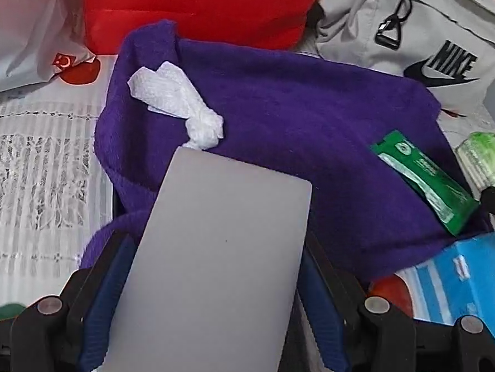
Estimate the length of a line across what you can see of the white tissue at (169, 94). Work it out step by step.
Physical span ≈ 8.9 cm
Opposite edges: (141, 67), (218, 142)
Apparent span = √((218 - 141)² + (142 - 67)²) = 107 px
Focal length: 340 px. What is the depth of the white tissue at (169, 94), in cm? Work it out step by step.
Distance from the camera = focal length × physical span / apparent span = 340 × 8.9 / 107 = 28.3 cm
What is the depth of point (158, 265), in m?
0.098
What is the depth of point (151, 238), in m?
0.103
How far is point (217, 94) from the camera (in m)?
0.313
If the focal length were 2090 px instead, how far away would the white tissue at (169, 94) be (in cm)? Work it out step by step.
Distance from the camera = focal length × physical span / apparent span = 2090 × 8.9 / 107 = 173.8 cm
